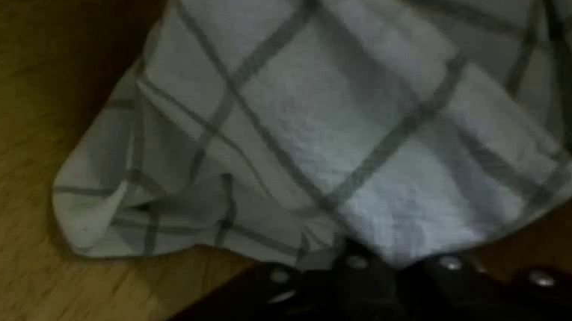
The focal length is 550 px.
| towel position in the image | (334,110) |
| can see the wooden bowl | NO. |
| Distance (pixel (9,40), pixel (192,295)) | 127 mm. |
